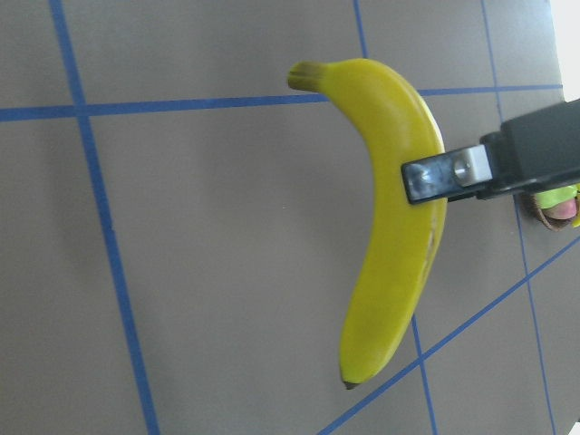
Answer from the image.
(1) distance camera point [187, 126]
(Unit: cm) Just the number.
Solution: 41.8
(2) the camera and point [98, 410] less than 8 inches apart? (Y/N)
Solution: N.
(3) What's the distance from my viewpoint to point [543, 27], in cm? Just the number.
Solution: 101.6
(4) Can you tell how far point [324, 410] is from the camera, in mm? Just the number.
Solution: 502
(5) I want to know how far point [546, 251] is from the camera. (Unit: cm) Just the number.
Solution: 93.8
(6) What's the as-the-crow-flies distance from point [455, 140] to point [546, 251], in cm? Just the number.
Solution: 40.9
